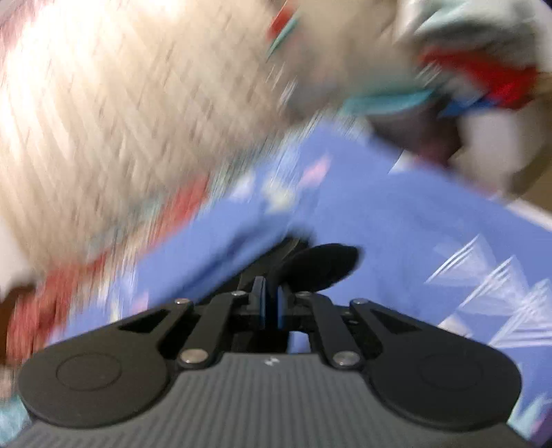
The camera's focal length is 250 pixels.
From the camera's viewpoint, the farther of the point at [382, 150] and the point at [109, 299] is the point at [109, 299].
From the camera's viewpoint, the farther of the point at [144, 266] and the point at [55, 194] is the point at [55, 194].
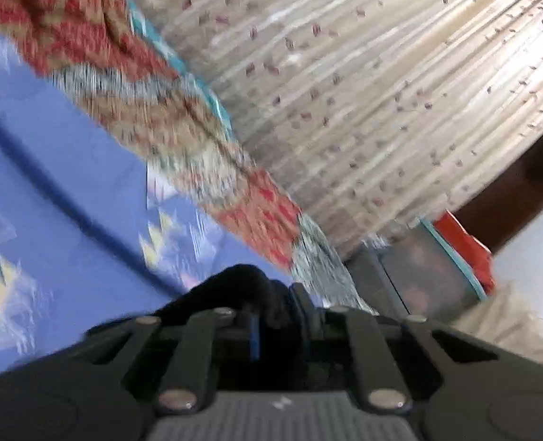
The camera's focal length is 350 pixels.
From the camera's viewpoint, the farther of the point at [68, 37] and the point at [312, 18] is the point at [312, 18].
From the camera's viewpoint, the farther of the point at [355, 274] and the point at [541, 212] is the point at [541, 212].
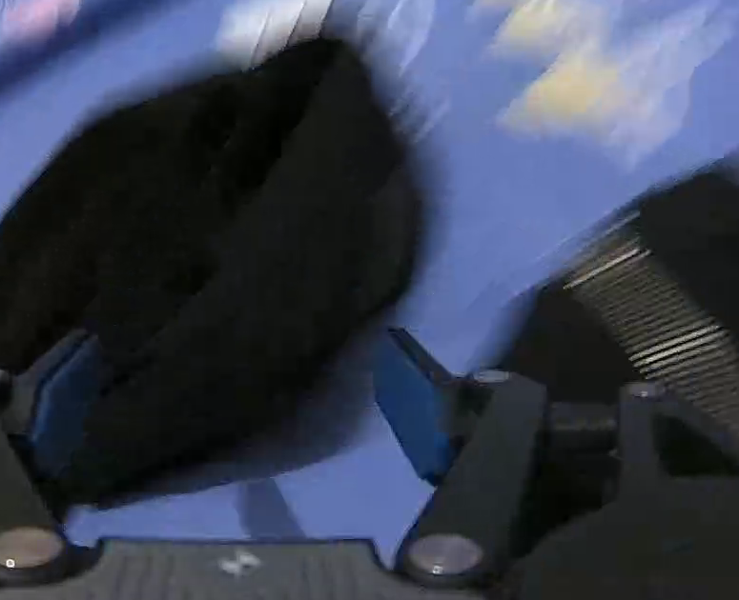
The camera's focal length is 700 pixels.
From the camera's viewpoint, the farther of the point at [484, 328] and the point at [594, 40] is the point at [594, 40].
